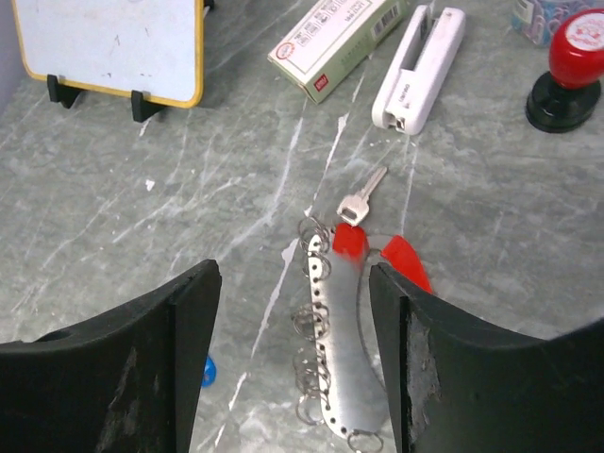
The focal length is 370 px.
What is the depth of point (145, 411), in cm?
7.4
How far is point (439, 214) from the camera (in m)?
0.27
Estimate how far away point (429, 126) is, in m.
0.29
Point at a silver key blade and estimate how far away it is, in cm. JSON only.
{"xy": [382, 170], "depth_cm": 29.0}
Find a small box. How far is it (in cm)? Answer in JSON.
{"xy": [338, 32], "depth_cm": 30.3}
